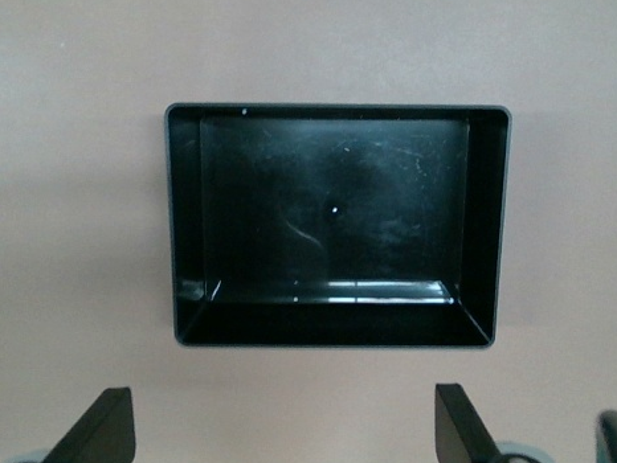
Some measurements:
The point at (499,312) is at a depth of 607 millimeters.
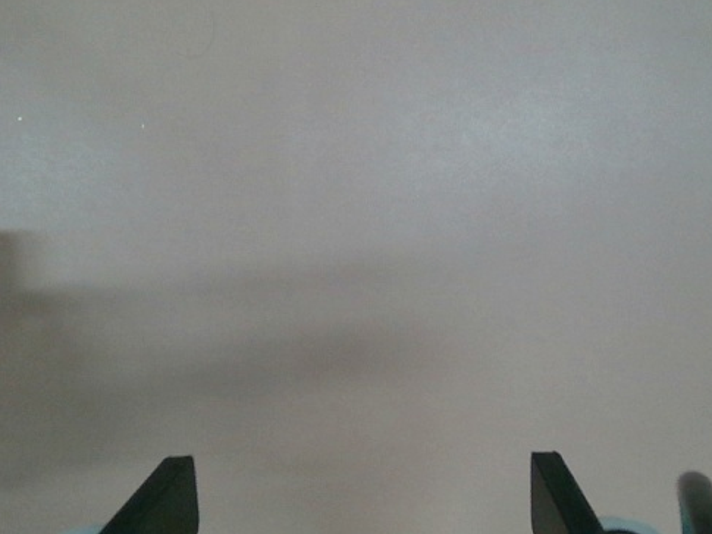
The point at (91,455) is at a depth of 697 millimeters.
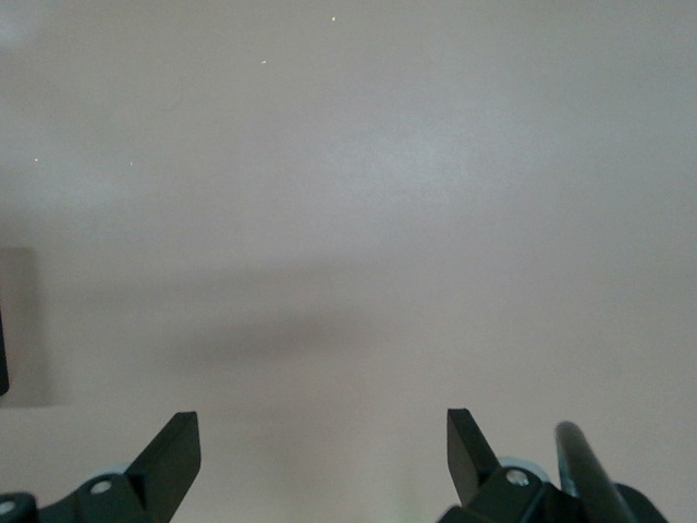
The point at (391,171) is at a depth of 606 millimeters.
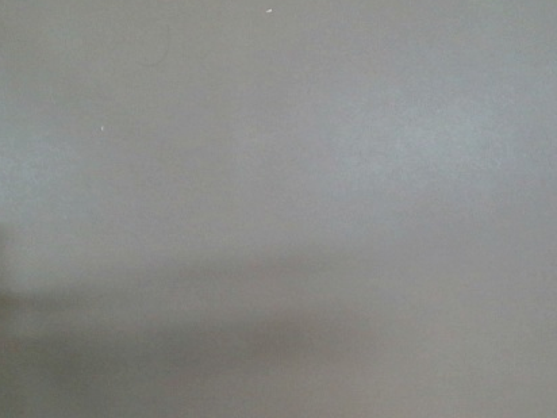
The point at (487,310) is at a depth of 599 millimeters.
